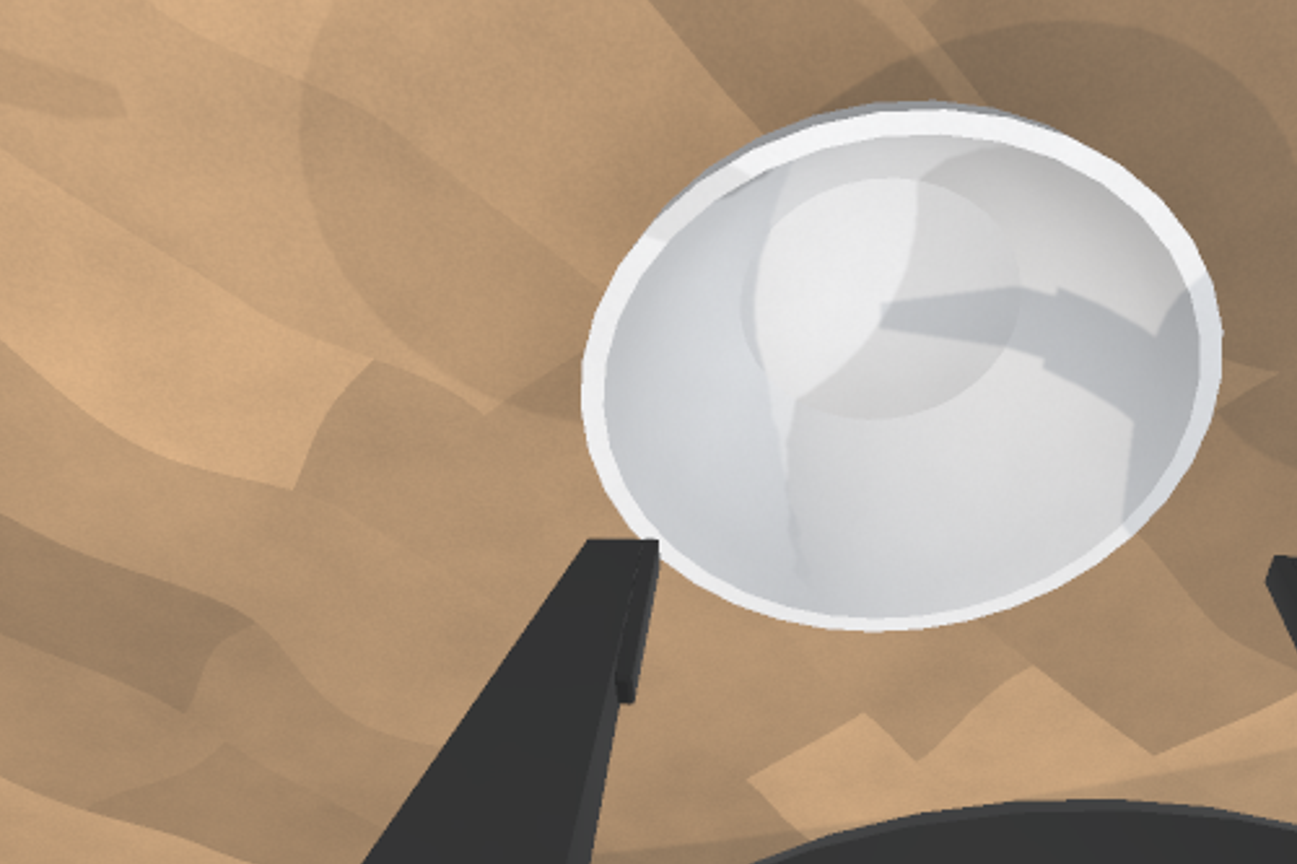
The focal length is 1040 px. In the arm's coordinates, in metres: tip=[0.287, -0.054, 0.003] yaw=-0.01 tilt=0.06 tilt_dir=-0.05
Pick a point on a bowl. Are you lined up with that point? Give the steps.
Bowl: pixel (901, 367)
Spot straight below the gripper: (904, 311)
Error right in the image ~ 0.000 m
Error up in the image ~ -0.011 m
Image right, in the arm's axes = (cos(yaw), sin(yaw)) = (cos(-0.01), sin(-0.01)) = (1.000, -0.010)
Image up, in the arm's axes = (-sin(yaw), cos(yaw)) = (0.010, 1.000)
Move = error right * image right + error up * image up = 0.000 * (1.000, -0.010) + (-0.011) * (0.010, 1.000) = (0.000, -0.011) m
Goal = tip + move = (0.287, -0.054) + (0.000, -0.011) = (0.287, -0.065) m
Length of the move = sqrt(0.000**2 + (-0.011)**2) = 0.011 m
Lined up (within 0.02 m)? 0.011 < 0.02, so yes
